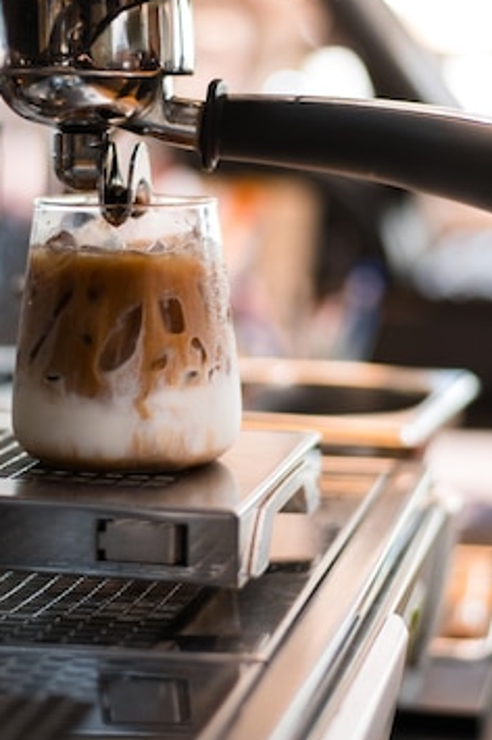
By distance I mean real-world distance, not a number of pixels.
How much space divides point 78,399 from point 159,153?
6.29 ft

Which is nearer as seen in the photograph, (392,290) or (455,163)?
(455,163)

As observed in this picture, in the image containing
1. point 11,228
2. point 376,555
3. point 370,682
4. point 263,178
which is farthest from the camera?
point 263,178

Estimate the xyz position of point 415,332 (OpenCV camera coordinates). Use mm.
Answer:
(264, -58, 2610)

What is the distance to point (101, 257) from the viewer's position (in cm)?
81

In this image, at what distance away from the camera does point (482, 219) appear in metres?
3.26

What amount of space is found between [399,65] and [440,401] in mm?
732

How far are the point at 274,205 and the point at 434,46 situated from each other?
3.53ft

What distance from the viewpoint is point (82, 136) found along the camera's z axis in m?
0.82

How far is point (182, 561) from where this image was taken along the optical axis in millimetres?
754

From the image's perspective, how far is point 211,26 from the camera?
3.07 metres

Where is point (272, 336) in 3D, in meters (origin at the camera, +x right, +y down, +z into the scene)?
(0.03, -0.04, 2.25)

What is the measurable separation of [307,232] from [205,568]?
2.41m

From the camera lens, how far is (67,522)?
29.9 inches

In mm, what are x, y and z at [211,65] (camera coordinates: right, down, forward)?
(-44, -389, 2128)

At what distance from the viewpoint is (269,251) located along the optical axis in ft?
10.4

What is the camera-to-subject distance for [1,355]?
1156mm

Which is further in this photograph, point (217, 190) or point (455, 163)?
point (217, 190)

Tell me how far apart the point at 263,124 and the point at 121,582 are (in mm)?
243

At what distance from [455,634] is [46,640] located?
1.58 ft

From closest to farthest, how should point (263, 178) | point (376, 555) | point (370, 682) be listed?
point (370, 682) < point (376, 555) < point (263, 178)

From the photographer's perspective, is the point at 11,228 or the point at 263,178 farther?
the point at 263,178

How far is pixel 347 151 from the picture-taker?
2.67 ft
